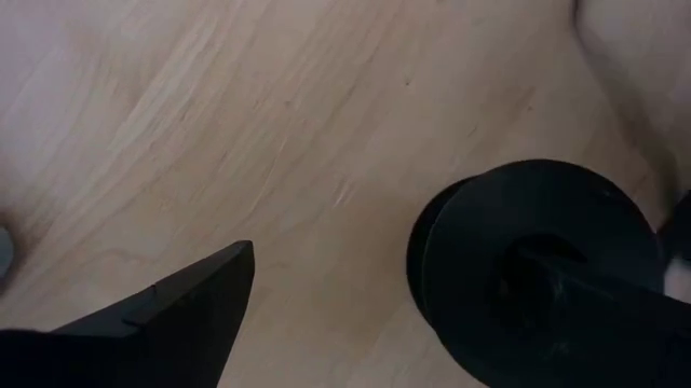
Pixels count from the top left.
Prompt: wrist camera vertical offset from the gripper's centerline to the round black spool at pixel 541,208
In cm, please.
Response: up by 1.9

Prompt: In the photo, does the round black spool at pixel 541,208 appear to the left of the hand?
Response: No.

